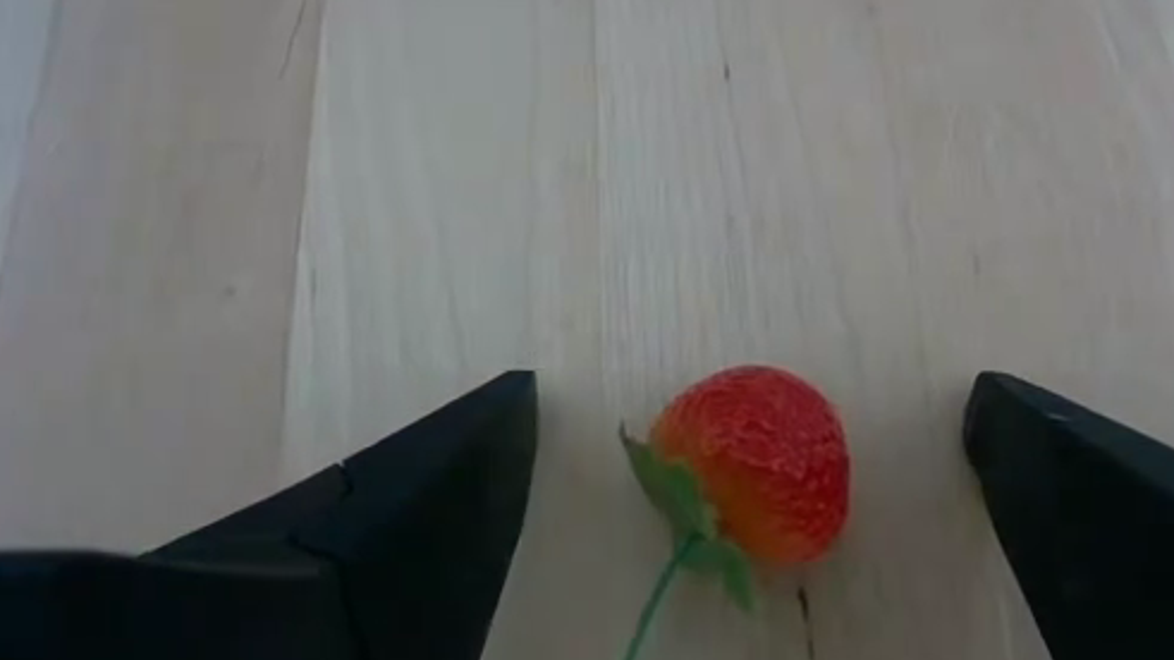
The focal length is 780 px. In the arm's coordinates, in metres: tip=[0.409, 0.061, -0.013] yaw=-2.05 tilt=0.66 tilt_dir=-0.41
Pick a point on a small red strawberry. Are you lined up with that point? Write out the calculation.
Small red strawberry: pixel (749, 462)
Going straight down, the gripper lands at: (762, 408)
Offset right in the picture ~ -0.002 m
Offset up in the picture ~ -0.009 m
Picture right, in the arm's axes = (cos(yaw), sin(yaw)) = (cos(-2.05), sin(-2.05)) = (-0.461, -0.887)
Picture up, in the arm's axes = (-sin(yaw), cos(yaw)) = (0.887, -0.461)
Move = offset right * picture right + offset up * picture up = -0.002 * (-0.461, -0.887) + (-0.009) * (0.887, -0.461) = (-0.007, 0.006) m
Goal = tip + move = (0.409, 0.061) + (-0.007, 0.006) = (0.402, 0.067) m
Length of the move = sqrt((-0.007)**2 + 0.006**2) = 0.009 m
Lined up (within 0.02 m)? 0.009 < 0.02, so yes
